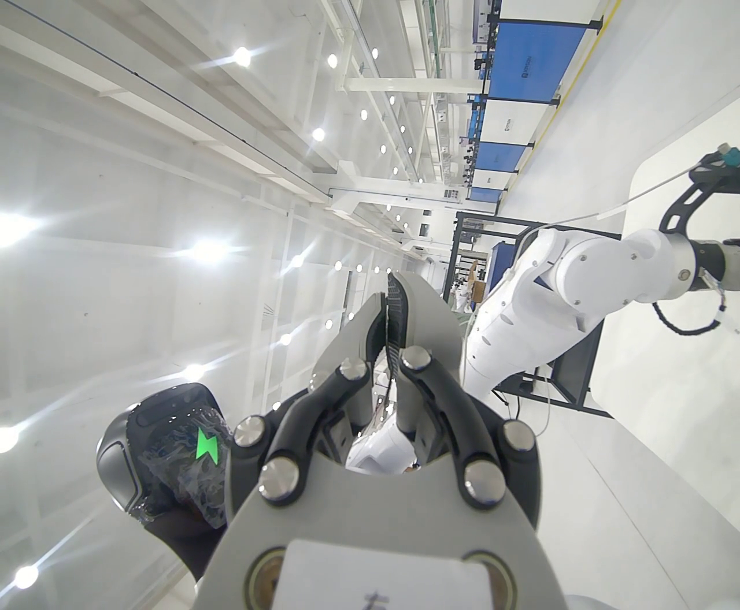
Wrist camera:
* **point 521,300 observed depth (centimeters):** 32.6
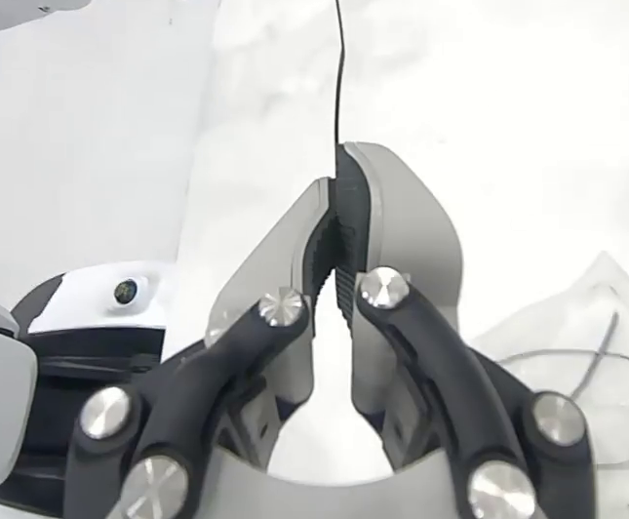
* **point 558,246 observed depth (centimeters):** 25.5
